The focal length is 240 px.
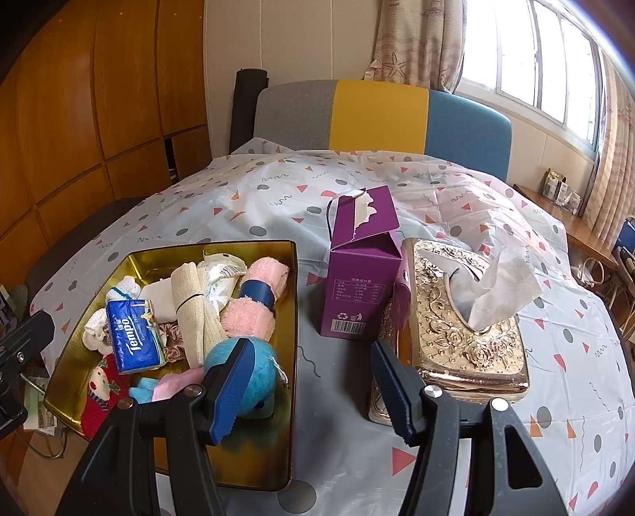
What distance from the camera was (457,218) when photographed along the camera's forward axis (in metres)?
0.48

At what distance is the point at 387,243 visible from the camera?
0.637 feet

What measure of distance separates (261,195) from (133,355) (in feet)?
1.35

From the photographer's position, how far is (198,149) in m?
1.23

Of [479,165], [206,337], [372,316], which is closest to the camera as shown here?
[206,337]

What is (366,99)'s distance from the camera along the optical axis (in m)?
0.75

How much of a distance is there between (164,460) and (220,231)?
0.37 metres

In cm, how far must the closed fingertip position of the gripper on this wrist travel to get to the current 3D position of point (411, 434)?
7.8

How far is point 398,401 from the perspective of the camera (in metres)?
0.07

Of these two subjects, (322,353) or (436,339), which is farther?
(322,353)

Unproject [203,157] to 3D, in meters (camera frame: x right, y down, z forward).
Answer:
(-0.679, -0.751, 1.286)

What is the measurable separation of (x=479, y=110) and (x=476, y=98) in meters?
0.28

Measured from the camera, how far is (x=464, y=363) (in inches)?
5.02

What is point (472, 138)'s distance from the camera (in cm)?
67.0

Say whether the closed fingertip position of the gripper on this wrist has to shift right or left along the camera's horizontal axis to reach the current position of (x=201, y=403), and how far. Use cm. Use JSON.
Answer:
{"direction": "left", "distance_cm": 3.9}

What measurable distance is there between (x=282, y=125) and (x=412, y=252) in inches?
37.72

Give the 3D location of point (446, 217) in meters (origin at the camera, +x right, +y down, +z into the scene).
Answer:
(0.320, -0.142, 0.506)

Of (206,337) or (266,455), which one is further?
(206,337)

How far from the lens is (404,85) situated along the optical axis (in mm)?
698

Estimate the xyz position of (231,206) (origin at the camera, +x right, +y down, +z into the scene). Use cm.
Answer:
(-17.7, -15.5, 50.1)

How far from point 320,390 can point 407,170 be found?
0.74 metres

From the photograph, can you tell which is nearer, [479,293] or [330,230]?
[479,293]

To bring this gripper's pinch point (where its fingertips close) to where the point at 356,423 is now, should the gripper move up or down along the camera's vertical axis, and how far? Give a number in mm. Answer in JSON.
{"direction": "down", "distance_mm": 95}

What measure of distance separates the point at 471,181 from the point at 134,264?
0.83 metres

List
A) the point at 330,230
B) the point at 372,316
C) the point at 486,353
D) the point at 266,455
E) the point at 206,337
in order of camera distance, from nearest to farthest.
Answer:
the point at 486,353
the point at 266,455
the point at 206,337
the point at 372,316
the point at 330,230

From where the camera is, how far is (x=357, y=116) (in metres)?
0.79

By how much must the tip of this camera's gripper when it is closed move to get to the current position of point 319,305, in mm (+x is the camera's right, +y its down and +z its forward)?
(9, -2, 170)
